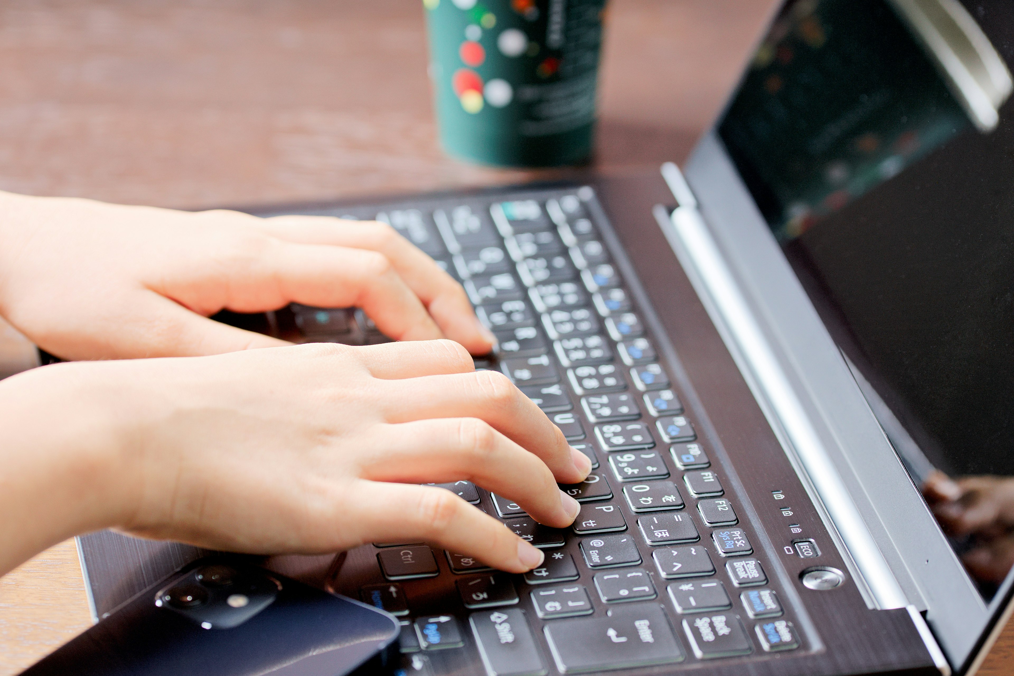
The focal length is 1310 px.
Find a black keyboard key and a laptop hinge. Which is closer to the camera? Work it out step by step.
Black keyboard key: at (717, 635), depth ≈ 30.7 cm
Laptop hinge: at (774, 391), depth ≈ 37.9 cm
Compare the depths: 30.7 < 37.9
Closer to the camera: black keyboard key
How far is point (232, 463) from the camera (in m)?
0.30
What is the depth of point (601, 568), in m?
0.32
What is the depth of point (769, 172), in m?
0.42
